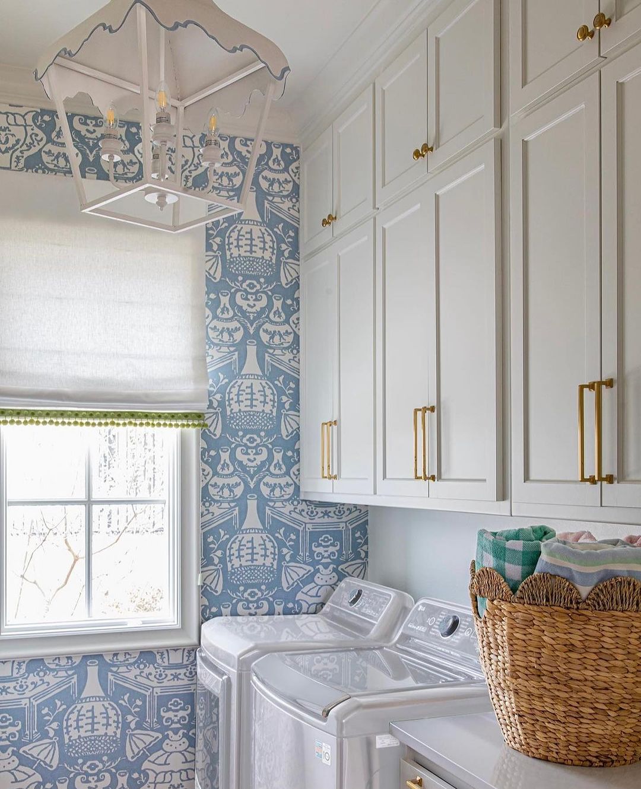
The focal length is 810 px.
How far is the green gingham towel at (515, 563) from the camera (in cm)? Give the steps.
Endpoints: (476, 538), (554, 537)
Physical size: about 13.9 cm
Apparent size = sqrt((554 - 476)^2 + (538 - 537)^2) = 78 px
Depth = focal length * physical size / apparent size = 810 * 13.9 / 78 = 144.3 cm
